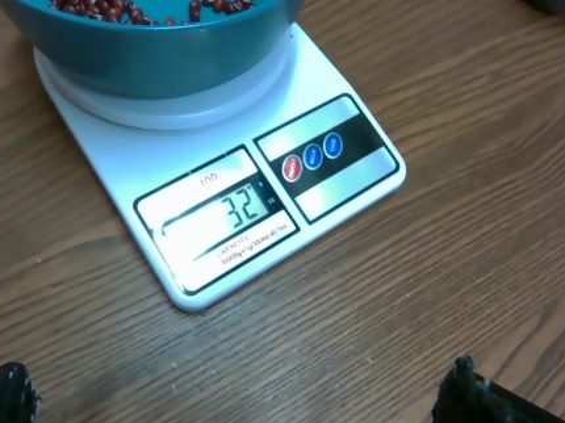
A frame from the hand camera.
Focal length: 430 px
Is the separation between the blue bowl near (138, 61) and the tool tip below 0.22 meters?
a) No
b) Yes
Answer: b
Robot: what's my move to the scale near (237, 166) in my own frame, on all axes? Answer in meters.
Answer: left by 0.003 meters; up by 0.007 meters; forward by 0.148 meters
